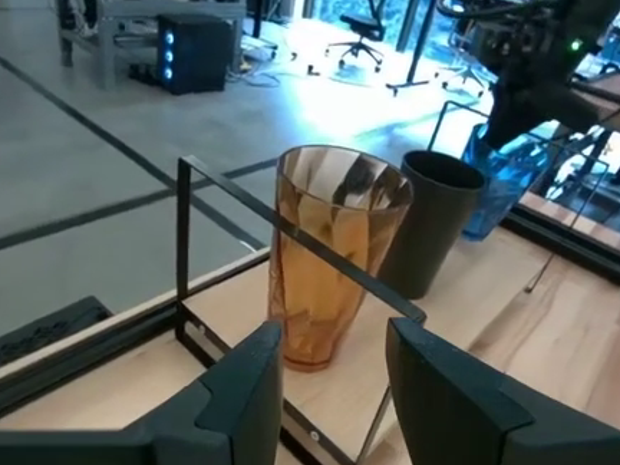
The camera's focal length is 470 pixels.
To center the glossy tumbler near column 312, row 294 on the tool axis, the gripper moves 0.004 m to the right and 0.074 m down.
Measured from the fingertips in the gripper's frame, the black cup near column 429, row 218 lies 0.111 m to the right, 0.050 m down and 0.298 m forward.
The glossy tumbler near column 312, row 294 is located 0.203 m from the end effector's fingertips.
